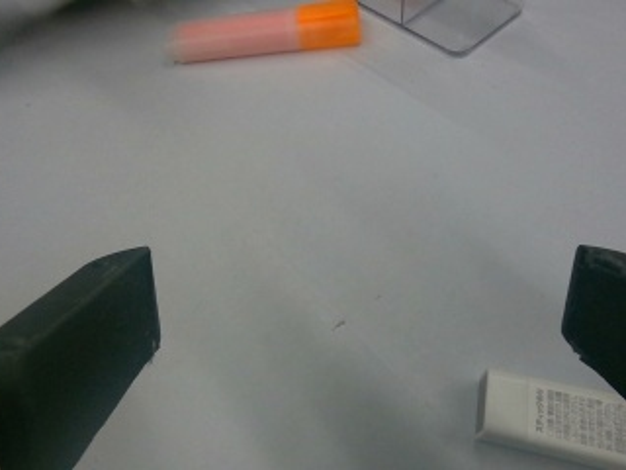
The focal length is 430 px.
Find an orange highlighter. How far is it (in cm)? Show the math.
Pixel: (312, 26)
Edges: (171, 41), (358, 21)
Span in pixels = √((358 − 171)² + (41 − 21)²) = 188 px
Real span ≈ 11.0 cm
Distance from the camera = focal length × real span ÷ span in pixels = 430 × 11.0 ÷ 188 = 25.2 cm
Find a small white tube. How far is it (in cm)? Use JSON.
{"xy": [578, 425], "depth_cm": 12.0}
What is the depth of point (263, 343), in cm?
16.5
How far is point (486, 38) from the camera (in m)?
0.24
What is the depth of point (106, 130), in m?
0.24
